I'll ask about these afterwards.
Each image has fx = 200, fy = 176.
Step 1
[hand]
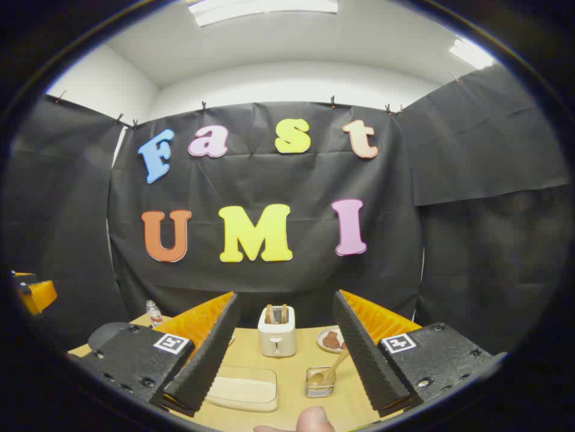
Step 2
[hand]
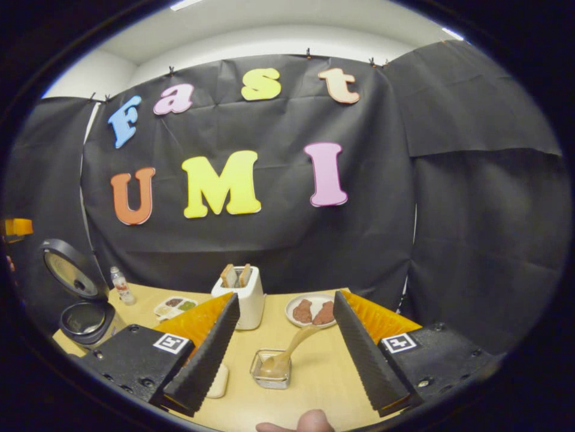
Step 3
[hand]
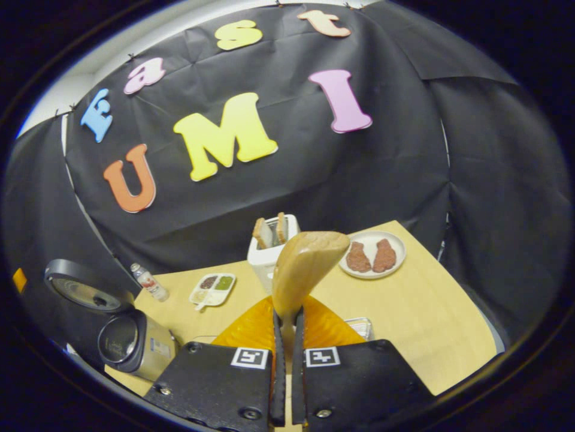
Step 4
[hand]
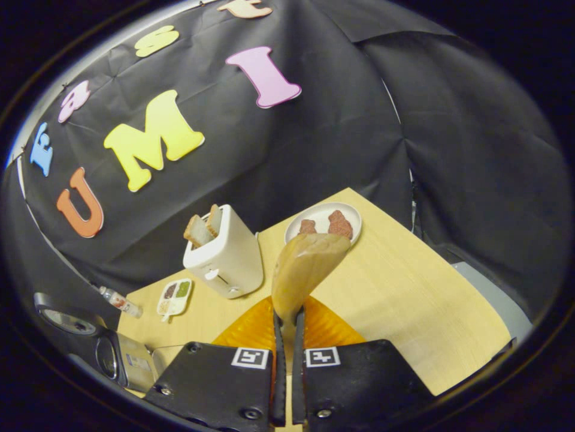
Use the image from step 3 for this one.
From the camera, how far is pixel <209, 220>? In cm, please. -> 73.6
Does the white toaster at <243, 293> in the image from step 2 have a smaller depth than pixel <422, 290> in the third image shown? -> no
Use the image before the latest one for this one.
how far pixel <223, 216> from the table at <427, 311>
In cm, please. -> 75.7
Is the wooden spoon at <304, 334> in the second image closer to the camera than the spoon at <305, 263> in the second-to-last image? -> no
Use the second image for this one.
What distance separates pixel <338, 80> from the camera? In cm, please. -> 75.1
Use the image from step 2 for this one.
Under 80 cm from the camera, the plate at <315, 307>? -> yes
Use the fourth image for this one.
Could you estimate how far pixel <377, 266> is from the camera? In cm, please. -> 33.5
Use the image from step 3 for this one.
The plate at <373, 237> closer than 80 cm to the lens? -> yes
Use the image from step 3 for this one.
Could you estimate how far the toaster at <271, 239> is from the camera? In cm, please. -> 51.6
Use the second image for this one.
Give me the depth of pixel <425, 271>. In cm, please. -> 73.8
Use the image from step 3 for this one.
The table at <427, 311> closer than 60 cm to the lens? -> yes
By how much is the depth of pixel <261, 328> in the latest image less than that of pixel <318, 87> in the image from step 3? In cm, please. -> 47.6
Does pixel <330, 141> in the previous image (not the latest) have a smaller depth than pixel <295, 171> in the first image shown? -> yes
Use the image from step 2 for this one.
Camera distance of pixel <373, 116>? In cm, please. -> 78.5
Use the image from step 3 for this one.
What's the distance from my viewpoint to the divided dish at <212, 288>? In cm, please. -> 56.0
